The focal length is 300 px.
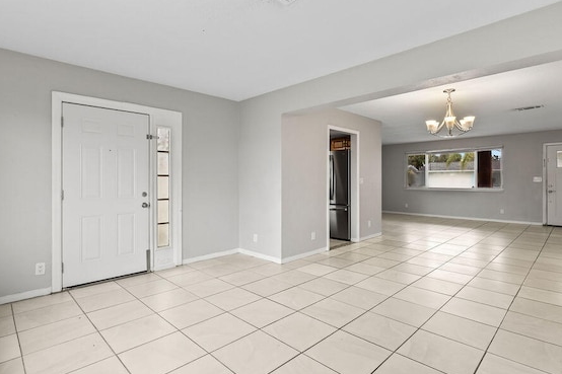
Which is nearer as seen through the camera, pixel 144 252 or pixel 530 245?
pixel 144 252

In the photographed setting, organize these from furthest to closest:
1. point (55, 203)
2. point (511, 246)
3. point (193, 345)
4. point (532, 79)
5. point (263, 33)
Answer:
point (511, 246), point (532, 79), point (55, 203), point (263, 33), point (193, 345)

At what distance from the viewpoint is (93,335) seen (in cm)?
236

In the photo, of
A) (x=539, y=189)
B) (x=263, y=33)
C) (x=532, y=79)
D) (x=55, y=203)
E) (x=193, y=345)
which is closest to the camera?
(x=193, y=345)

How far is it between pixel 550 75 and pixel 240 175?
447 centimetres

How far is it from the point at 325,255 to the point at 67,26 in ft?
13.7

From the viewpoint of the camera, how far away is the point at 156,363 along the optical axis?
1987mm

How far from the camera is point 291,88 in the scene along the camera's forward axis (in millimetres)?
4143

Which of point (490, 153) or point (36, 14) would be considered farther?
point (490, 153)

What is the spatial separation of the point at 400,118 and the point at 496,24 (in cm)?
379

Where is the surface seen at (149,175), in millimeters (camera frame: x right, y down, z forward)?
(-1750, -145, 4003)

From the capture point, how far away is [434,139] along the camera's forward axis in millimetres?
9161

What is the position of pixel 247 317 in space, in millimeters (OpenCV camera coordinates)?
(-302, 1176, 2629)

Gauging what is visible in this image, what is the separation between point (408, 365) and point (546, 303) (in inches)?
78.6

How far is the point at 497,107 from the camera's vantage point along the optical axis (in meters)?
5.34

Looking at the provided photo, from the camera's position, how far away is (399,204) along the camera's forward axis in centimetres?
1046

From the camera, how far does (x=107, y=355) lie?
2093mm

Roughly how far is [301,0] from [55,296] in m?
3.75

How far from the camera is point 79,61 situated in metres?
3.33

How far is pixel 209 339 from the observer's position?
89.9 inches

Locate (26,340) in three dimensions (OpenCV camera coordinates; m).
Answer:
(-1.97, 1.19, 2.31)

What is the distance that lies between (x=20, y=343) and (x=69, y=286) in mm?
1189

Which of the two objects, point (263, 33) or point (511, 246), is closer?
point (263, 33)
